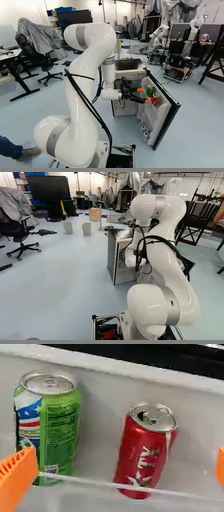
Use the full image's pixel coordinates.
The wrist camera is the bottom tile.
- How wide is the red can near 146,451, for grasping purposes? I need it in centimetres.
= 4.8
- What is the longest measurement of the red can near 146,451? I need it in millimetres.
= 92
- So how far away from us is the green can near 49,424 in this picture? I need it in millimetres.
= 206
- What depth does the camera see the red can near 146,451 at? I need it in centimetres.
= 22.4
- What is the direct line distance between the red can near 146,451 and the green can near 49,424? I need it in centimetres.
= 9.5
